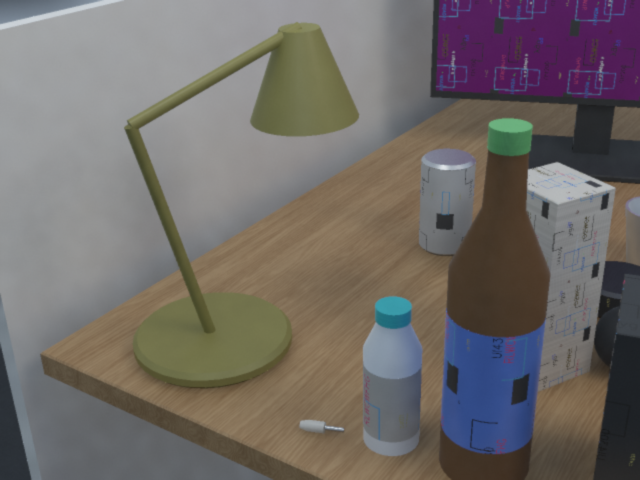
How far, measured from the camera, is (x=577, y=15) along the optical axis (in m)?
1.247

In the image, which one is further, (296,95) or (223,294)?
(223,294)

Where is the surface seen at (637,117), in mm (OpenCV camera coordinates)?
(574, -221, 1527)

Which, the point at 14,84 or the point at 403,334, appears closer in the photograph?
the point at 403,334

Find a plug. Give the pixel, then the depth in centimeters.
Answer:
(318, 426), 75.8 centimeters

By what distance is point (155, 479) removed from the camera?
116.4cm

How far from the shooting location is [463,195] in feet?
3.366

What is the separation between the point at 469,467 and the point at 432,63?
79.8cm

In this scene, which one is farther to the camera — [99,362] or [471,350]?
[99,362]

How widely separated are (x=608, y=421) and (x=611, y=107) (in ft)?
2.607

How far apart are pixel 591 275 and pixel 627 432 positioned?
0.632 ft

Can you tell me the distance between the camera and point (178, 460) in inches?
47.19

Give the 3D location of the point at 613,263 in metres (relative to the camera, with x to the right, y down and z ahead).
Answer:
(0.334, 0.027, 0.963)

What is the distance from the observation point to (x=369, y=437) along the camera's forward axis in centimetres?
73.7

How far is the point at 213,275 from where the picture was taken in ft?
3.388

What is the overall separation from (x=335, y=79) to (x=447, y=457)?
1.195ft

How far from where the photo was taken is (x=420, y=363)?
707 mm

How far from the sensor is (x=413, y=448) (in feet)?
2.426

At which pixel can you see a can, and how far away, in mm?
(446, 200), 1025 mm
